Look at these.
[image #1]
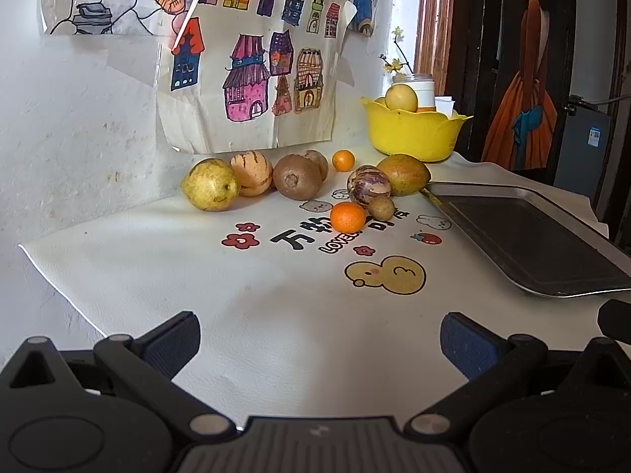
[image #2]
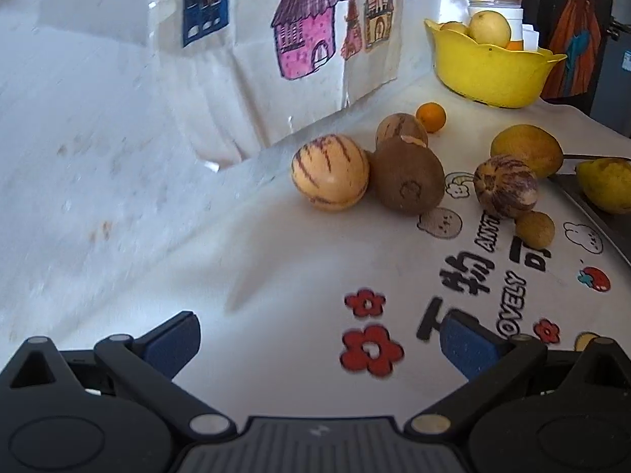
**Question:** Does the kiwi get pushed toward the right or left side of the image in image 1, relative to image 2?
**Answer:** Left

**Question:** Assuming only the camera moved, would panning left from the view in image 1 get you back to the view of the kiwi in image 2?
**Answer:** Yes

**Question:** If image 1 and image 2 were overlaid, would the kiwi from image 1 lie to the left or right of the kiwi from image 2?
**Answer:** Left

